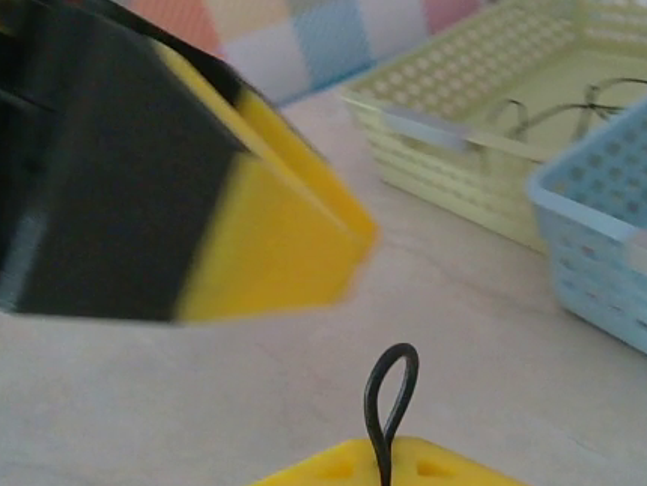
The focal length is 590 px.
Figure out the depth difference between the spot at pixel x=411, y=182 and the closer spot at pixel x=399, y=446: 0.356 metres.
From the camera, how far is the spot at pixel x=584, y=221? 0.244 metres.
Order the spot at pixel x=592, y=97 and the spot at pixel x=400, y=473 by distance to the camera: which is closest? The spot at pixel x=400, y=473.
